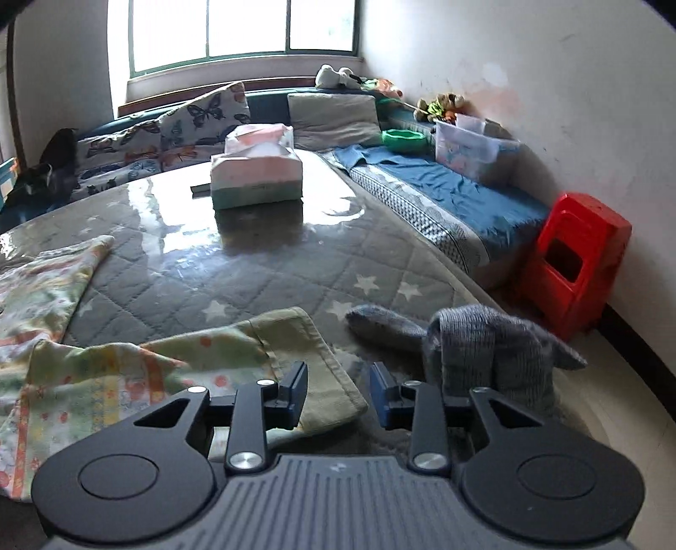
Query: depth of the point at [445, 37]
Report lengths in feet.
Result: 4.7 feet.
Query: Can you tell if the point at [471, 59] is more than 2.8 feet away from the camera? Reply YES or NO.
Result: YES.
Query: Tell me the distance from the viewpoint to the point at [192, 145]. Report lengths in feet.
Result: 5.1 feet.
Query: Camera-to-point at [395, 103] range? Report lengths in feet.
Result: 6.4 feet.
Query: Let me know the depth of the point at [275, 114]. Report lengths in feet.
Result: 5.8 feet.
